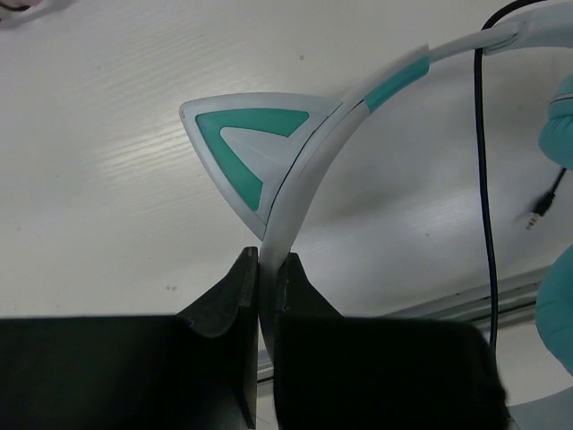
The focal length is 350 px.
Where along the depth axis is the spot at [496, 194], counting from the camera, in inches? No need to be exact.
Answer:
11
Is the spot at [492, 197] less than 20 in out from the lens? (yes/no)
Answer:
Yes
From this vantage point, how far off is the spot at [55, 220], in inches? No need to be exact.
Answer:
11
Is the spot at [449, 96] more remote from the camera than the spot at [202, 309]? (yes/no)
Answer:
Yes
